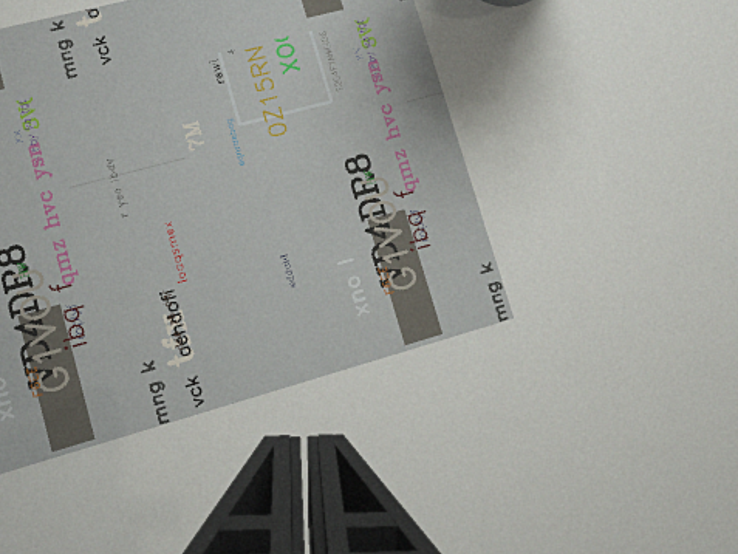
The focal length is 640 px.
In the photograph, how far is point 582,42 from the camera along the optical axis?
35.9cm

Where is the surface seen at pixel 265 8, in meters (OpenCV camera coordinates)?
(-0.054, -0.140, 0.324)

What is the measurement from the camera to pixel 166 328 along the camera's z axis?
0.990ft

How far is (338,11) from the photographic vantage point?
13.07 inches

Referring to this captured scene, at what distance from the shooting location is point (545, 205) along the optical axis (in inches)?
13.64

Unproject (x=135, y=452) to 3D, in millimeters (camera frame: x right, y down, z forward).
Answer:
(-111, 83, 295)

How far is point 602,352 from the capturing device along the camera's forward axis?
346 millimetres

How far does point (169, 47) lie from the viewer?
1.025 feet

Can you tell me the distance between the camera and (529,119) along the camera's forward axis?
1.144 feet

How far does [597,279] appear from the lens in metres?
0.349

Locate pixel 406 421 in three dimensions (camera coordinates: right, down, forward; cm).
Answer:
(1.7, 7.1, 32.2)

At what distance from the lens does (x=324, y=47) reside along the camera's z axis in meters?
0.329
